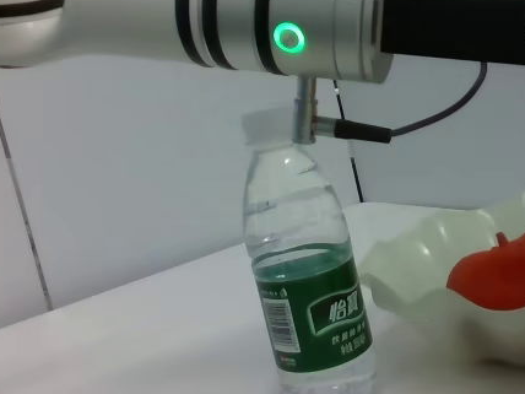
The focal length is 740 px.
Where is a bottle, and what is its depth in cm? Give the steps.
Pixel: (297, 237)
Endpoints: (253, 271), (351, 249)
Size in pixels = sqrt((351 - 253)**2 + (271 - 249)**2) = 100 px
True size ~ 5.7 cm
Depth = focal length * true size / size in pixels = 740 * 5.7 / 100 = 42.2 cm
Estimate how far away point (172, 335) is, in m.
0.623
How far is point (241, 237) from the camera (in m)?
0.930
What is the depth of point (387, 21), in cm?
32.7
